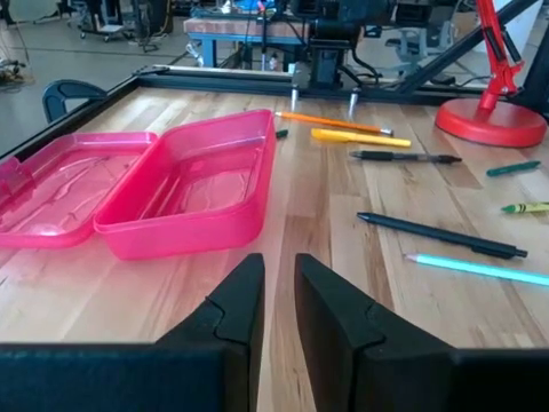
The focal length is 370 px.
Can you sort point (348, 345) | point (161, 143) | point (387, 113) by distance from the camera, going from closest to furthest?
point (348, 345) < point (161, 143) < point (387, 113)

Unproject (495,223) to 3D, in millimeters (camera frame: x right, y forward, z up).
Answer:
(219, 380, -18)

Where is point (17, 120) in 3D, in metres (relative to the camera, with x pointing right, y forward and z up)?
(-2.055, 2.814, 0.683)

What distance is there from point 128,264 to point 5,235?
0.109 m

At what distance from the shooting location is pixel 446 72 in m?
0.768

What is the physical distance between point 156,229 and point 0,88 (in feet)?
13.982

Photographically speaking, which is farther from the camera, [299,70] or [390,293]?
[299,70]

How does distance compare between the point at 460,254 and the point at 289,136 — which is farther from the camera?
the point at 289,136

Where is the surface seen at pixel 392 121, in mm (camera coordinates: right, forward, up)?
(189, 610, 135)

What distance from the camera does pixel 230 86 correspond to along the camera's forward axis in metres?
0.708

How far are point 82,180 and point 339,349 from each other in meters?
0.409

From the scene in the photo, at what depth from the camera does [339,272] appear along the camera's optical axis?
307 mm

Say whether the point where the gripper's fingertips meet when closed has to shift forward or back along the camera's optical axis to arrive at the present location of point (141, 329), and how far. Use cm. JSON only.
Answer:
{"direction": "forward", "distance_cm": 13.7}

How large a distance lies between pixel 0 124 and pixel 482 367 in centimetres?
351.6

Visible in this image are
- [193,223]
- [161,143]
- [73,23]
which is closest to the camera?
[193,223]

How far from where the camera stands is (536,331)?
0.269 m

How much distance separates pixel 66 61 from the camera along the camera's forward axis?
409.9 centimetres

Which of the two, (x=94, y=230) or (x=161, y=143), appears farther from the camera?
(x=161, y=143)

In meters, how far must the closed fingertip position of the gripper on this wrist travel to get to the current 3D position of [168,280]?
0.201

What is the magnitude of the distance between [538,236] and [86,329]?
1.315 ft

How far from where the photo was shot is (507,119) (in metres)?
0.574

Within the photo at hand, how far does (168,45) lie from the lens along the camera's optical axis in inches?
194.79

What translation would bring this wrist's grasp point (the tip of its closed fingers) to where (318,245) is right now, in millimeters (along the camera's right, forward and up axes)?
(36, 225, -15)

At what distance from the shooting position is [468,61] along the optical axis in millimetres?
759

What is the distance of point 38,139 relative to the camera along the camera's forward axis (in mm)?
458

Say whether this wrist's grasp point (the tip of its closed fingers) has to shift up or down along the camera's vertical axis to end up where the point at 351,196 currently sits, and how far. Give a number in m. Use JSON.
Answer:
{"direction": "up", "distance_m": 0.030}

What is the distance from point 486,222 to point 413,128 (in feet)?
0.821
